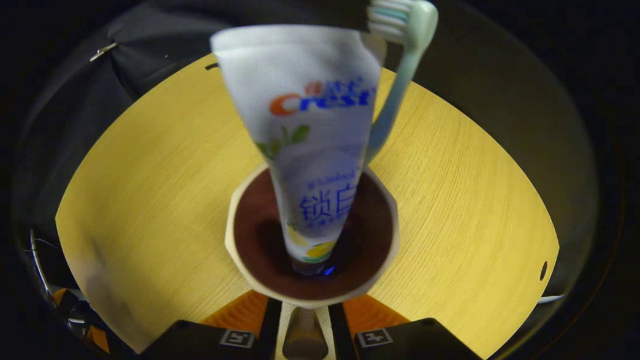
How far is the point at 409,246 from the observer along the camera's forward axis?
181mm

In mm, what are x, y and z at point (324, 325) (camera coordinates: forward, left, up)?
(142, -9, -159)

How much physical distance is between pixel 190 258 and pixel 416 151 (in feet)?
0.998

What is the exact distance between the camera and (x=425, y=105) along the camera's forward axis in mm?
281

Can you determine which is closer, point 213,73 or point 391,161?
point 391,161

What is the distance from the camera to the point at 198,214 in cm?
18.0

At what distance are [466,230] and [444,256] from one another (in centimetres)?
5.4

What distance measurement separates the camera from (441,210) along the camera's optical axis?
0.660 feet

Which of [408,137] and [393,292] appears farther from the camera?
[408,137]

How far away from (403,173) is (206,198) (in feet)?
0.743

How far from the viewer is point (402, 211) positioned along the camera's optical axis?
197 mm

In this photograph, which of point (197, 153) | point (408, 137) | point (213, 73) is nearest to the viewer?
point (197, 153)

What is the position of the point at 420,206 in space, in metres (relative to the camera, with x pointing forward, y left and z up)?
(0.201, -0.114, -0.032)

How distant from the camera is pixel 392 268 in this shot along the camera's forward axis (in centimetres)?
17.0

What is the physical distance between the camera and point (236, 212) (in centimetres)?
7.8

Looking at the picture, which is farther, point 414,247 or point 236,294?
point 414,247

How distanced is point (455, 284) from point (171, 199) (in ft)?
1.184

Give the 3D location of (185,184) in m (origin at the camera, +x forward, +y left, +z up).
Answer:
(0.194, 0.158, -0.003)

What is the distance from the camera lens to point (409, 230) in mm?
189

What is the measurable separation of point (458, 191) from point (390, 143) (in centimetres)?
11.7

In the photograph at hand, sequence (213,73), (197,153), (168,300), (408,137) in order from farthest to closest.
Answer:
(213,73) > (408,137) > (197,153) > (168,300)

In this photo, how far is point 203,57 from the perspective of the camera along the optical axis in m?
0.333

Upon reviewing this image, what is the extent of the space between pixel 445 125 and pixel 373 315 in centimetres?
31.6
